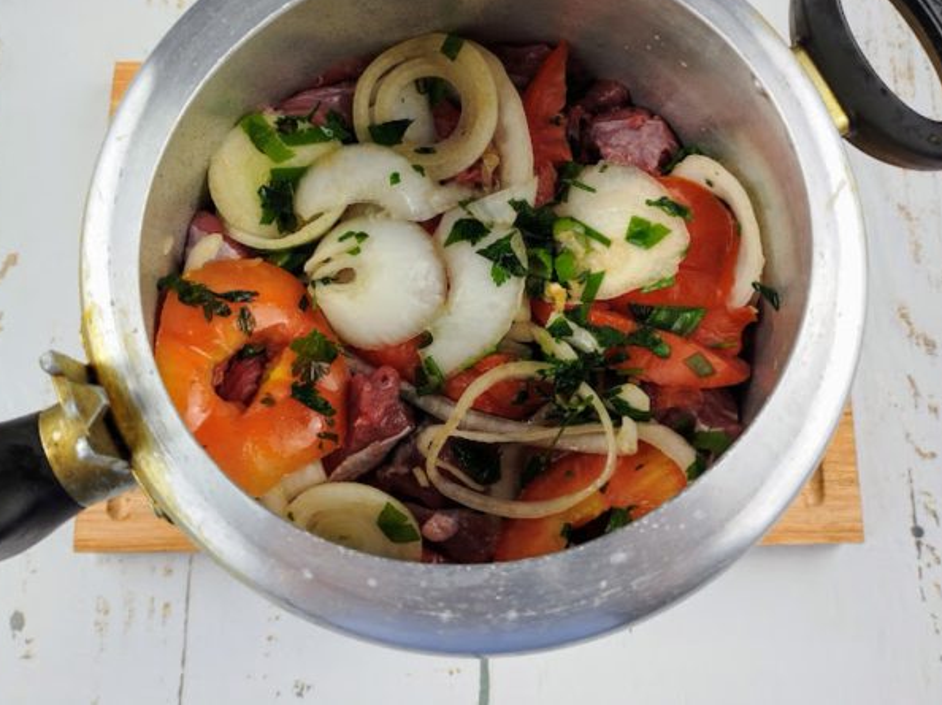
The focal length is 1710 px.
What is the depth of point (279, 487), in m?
0.543
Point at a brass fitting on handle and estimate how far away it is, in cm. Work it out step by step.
Location: (81, 434)
Opposite edges: (57, 352), (100, 499)
Size in the image = √((100 − 57)² + (499 − 352)²) = 153 px
Actual size ≈ 4.5 cm
Depth = focal length × actual size / size in the image = 1710 × 4.5 / 153 = 50.3 cm
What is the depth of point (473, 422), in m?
0.555
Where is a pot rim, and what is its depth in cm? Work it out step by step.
Location: (487, 585)
Opposite edges: (183, 21), (722, 566)
Size in the image = √((722 − 183)² + (566 − 21)²) = 767 px
Actual size ≈ 22.9 cm
Depth = focal length × actual size / size in the image = 1710 × 22.9 / 767 = 51.1 cm
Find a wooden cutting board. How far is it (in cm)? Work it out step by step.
Location: (796, 525)
Opposite edges: (92, 506), (860, 499)
Size in the image = √((860 − 92)² + (506 − 499)²) = 768 px
Actual size ≈ 29.3 cm
Depth = focal length × actual size / size in the image = 1710 × 29.3 / 768 = 65.2 cm
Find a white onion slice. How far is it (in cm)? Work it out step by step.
Location: (517, 504)
Opposite edges: (430, 452), (616, 450)
Size in the image = √((616 − 430)² + (452 − 450)²) = 186 px
Actual size ≈ 5.9 cm
Depth = focal length × actual size / size in the image = 1710 × 5.9 / 186 = 54.2 cm
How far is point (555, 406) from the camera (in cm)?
55.4
